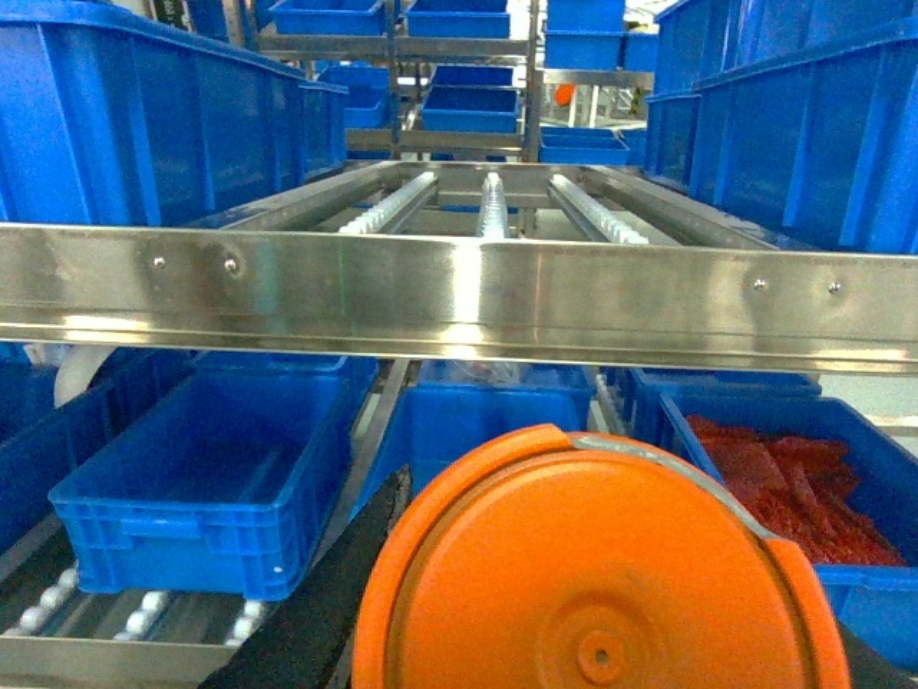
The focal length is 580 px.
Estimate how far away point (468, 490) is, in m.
0.067
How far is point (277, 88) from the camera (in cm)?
75.2
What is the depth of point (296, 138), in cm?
83.8
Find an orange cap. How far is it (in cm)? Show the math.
Pixel: (578, 560)
Edge pixels: (380, 557), (803, 557)
Apparent size = 803 - 380 = 423 px
Physical size ~ 5.0 cm
Distance from the camera = focal length * physical size / apparent size = 580 * 5.0 / 423 = 6.9 cm
